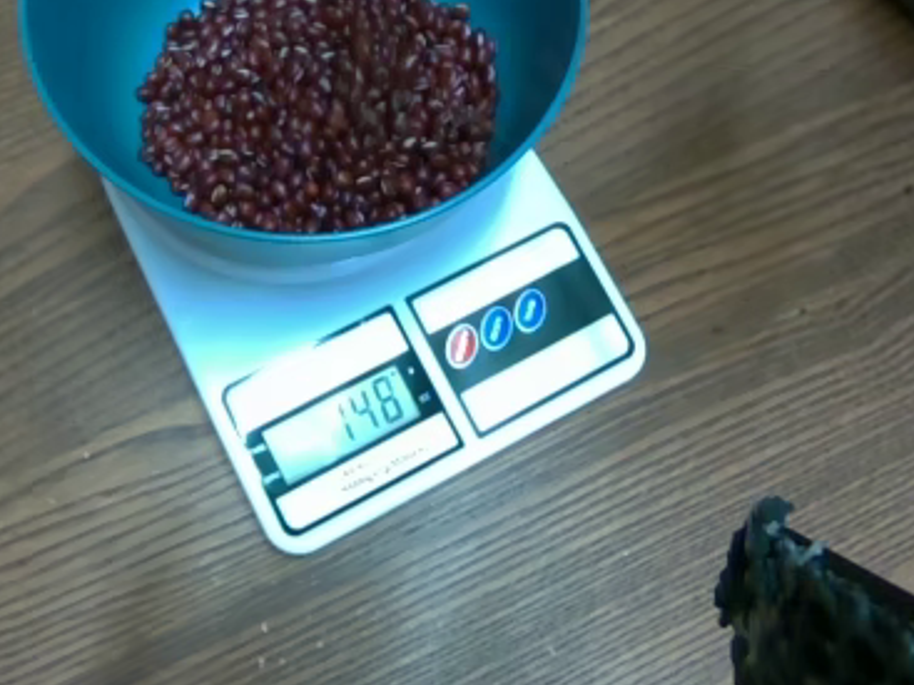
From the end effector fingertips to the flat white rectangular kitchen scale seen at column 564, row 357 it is 8.4 inches.
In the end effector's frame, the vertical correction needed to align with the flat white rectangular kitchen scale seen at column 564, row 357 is 3.3 inches down.
